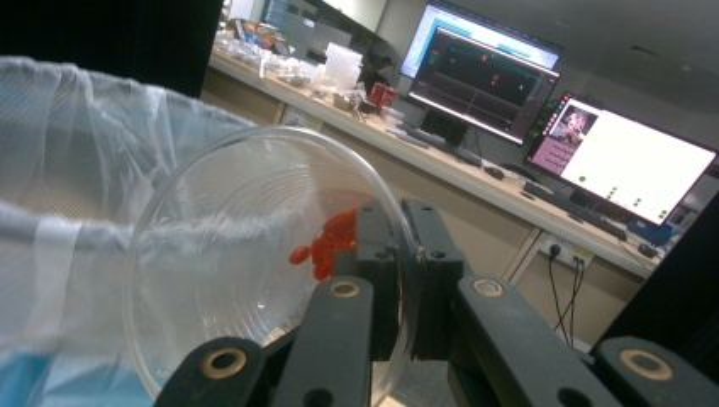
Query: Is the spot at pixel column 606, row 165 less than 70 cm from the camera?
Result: No.
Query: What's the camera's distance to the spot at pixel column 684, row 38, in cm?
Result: Maybe 300.7 cm.
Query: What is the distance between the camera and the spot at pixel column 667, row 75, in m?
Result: About 3.128 m.
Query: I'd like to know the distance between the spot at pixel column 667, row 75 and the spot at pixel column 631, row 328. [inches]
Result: That's roughly 124.1 in.
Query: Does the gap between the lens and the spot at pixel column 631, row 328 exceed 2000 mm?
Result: No.
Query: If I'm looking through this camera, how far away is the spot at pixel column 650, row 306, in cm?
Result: 100.2 cm, roughly.
